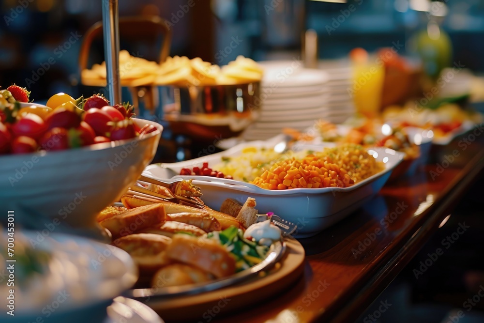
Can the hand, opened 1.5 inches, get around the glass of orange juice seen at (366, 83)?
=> no
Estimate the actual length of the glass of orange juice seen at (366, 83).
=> The longest side of the glass of orange juice seen at (366, 83) is approximately 6.5 inches.
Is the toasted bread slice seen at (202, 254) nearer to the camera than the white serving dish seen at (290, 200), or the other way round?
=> Of the white serving dish seen at (290, 200) and the toasted bread slice seen at (202, 254), the shallower in depth is the toasted bread slice.
